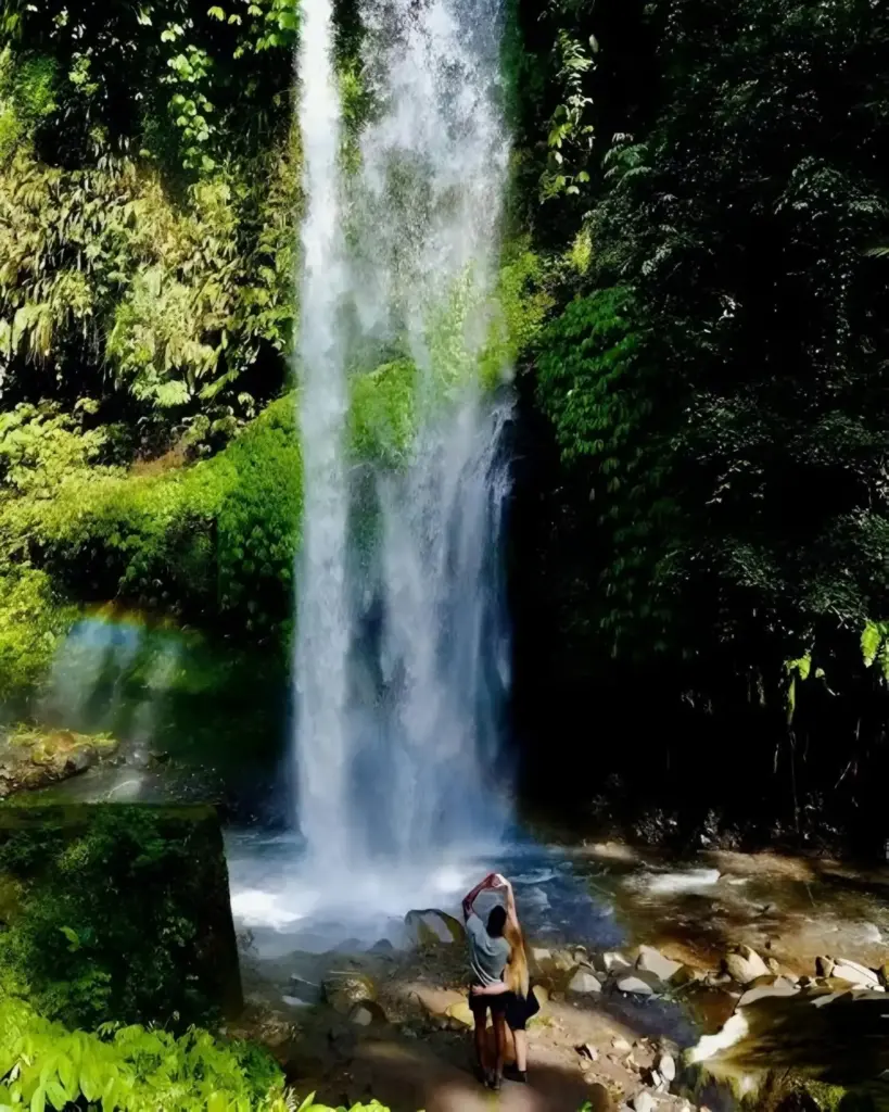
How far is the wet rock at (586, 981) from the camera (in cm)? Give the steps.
Edges: (568, 983), (601, 983)
Real size ≈ 21.9 cm
Apparent size = 601 - 568 = 33 px
Focal length ≈ 860 px
Depth = focal length × real size / apparent size = 860 × 21.9 / 33 = 570.7 cm
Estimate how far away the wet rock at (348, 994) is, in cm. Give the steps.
Edges: (321, 992), (375, 992)
Real size ≈ 34.3 cm
Apparent size = 375 - 321 = 54 px
Depth = focal length × real size / apparent size = 860 × 34.3 / 54 = 546.3 cm
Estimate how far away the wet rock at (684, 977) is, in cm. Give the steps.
Edges: (669, 981), (704, 975)
Real size ≈ 23.4 cm
Apparent size = √((704 - 669)² + (981 - 975)²) = 36 px
Depth = focal length × real size / apparent size = 860 × 23.4 / 36 = 559.0 cm
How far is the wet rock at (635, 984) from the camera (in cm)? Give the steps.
Edges: (615, 984), (653, 989)
Real size ≈ 25.1 cm
Apparent size = √((653 - 615)² + (989 - 984)²) = 38 px
Depth = focal length × real size / apparent size = 860 × 25.1 / 38 = 568.1 cm
